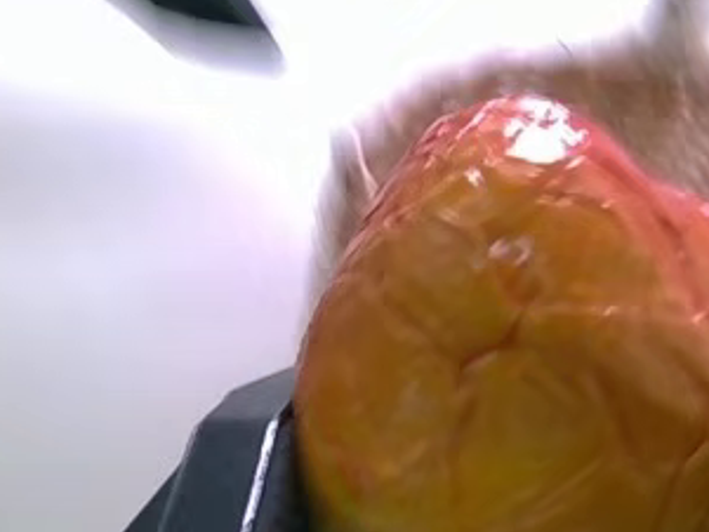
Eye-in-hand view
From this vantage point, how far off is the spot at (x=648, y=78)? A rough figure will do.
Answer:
33 cm
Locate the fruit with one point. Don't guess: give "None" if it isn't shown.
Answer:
(x=552, y=401)
